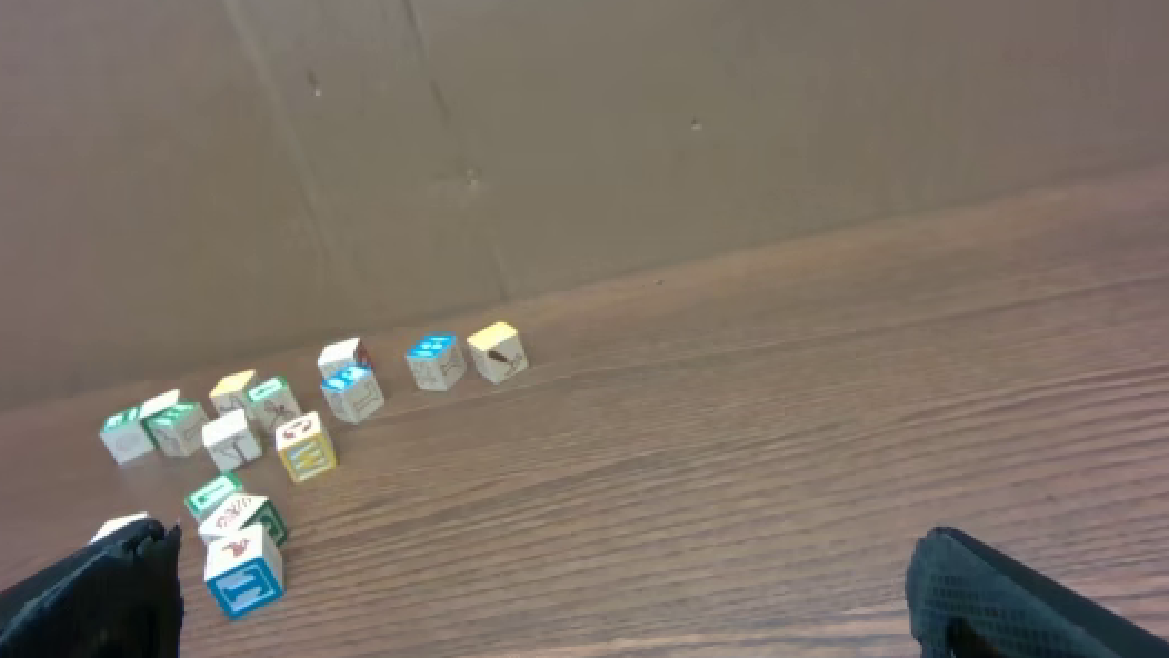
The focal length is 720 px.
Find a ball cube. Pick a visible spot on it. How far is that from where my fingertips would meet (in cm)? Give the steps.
Where the fingertips would meet: at (563, 562), depth ≈ 9.5 cm
Ball cube: at (434, 356), depth ≈ 52.7 cm
Ahead = object depth - fingertip depth = 52.7 - 9.5 = 43.2 cm
Right of the fingertips ≈ -9.5 cm
Down from the fingertips ≈ 0.9 cm
Total distance = √(ahead² + right² + down²) = √(43.2² + (-9.5)² + 0.9²) = 44.2 cm
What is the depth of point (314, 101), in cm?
59.9
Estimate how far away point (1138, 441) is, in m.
0.32
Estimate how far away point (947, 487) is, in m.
0.32
